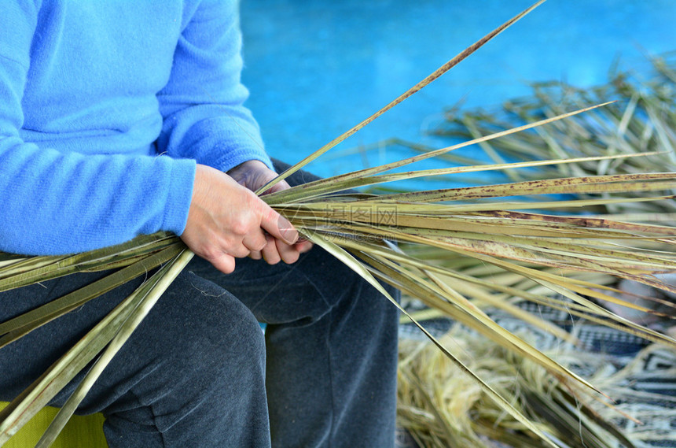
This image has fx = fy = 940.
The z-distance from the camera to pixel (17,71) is 105.8 centimeters.
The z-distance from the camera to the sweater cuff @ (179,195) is 108.7 centimeters.
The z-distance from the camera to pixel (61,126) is 116.0 centimeters.
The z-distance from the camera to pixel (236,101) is 143.4 centimeters.
